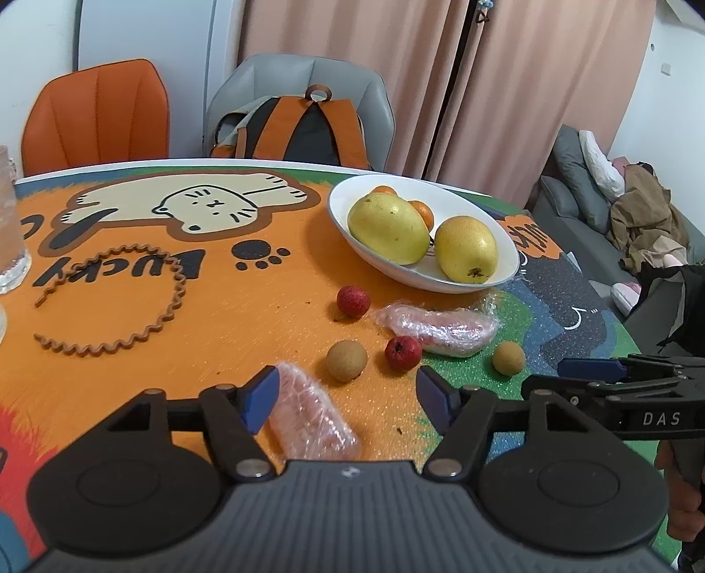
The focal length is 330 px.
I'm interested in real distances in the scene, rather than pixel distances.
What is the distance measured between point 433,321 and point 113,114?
40.29 inches

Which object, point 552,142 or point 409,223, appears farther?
point 552,142

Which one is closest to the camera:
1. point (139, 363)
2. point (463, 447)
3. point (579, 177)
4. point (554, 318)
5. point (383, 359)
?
point (463, 447)

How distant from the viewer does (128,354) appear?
18.7 centimetres

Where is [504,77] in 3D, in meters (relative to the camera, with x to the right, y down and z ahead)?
(0.808, -1.117, 1.278)

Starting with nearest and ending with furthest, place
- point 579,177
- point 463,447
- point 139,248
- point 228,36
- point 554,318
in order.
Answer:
point 463,447, point 139,248, point 554,318, point 228,36, point 579,177

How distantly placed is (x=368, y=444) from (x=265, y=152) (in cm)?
62.3

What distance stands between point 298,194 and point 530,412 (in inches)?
14.73

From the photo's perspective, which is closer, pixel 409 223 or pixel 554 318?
pixel 409 223

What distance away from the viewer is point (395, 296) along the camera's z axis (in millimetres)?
285

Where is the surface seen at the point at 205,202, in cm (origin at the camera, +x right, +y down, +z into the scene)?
(-16.6, -10.6, 34.4)

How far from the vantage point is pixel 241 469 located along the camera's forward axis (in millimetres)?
58

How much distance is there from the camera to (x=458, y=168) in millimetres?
1644

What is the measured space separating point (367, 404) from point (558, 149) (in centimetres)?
224.0

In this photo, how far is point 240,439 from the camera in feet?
0.226

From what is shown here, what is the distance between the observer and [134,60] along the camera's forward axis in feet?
2.071

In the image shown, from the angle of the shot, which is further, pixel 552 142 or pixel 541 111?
pixel 552 142

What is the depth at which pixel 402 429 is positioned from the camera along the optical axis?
0.634 ft

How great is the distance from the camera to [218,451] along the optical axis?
6.4cm

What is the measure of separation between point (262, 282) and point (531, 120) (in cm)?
194.1

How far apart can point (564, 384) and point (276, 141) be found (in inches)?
26.77

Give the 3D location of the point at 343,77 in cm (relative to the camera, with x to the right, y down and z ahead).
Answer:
(-1.4, -56.8, 72.6)

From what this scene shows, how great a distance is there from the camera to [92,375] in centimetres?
16.7
